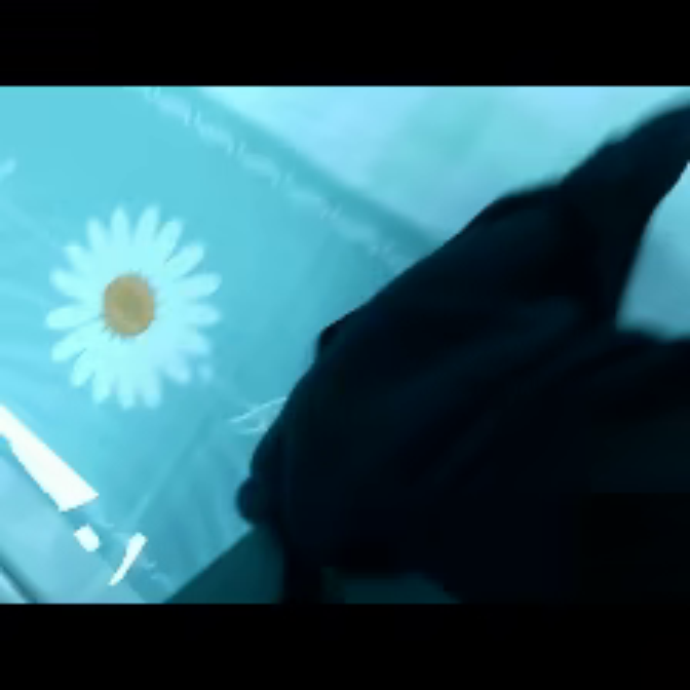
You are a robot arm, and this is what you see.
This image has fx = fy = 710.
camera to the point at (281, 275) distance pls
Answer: 377 mm
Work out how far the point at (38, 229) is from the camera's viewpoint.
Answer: 441 mm
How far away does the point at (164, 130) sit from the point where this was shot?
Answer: 406 mm
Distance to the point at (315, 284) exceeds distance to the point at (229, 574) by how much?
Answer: 225 mm
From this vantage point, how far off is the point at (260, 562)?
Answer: 150 mm
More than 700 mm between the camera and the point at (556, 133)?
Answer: No
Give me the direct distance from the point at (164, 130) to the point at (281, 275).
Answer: 115 mm
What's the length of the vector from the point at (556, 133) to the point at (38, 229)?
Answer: 305 mm
